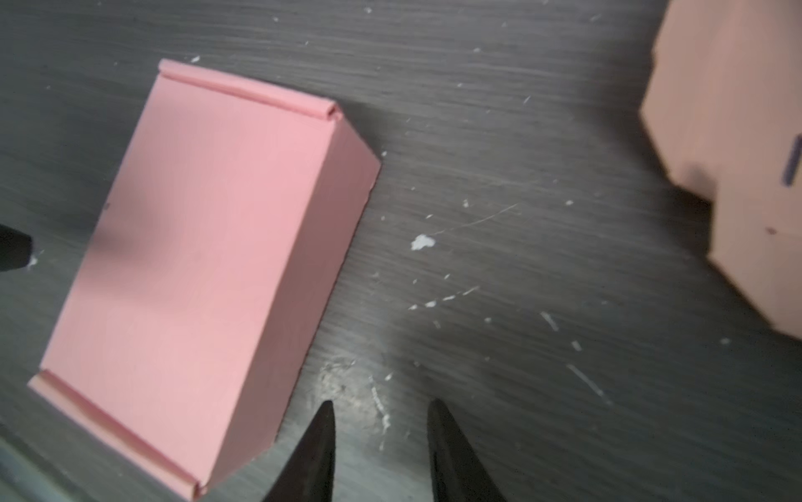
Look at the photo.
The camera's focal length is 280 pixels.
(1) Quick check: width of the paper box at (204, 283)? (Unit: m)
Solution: 0.112 meters.
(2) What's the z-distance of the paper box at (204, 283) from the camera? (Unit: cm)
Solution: 11.6 centimeters.
